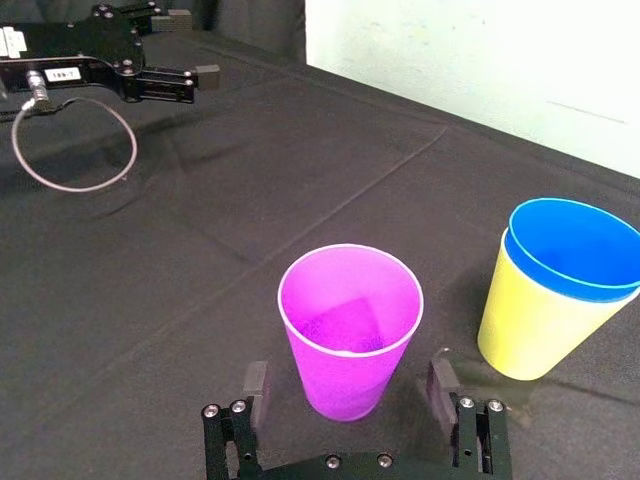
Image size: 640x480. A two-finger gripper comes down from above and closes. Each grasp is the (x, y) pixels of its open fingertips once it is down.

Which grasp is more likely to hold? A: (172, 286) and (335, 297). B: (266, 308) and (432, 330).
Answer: B

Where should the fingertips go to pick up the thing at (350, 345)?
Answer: [[260, 323], [434, 341]]

